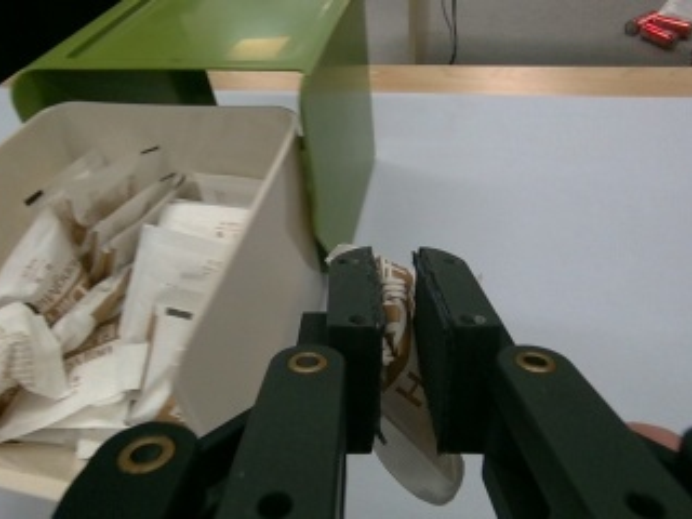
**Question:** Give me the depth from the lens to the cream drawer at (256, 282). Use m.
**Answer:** 0.165

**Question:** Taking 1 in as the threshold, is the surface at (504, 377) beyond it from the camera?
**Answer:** yes

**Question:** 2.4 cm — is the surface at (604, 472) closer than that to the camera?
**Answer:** no

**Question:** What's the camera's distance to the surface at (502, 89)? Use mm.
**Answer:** 439

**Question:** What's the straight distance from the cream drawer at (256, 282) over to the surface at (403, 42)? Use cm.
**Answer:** 178.8

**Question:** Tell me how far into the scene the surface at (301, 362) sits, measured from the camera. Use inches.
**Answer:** 2.9

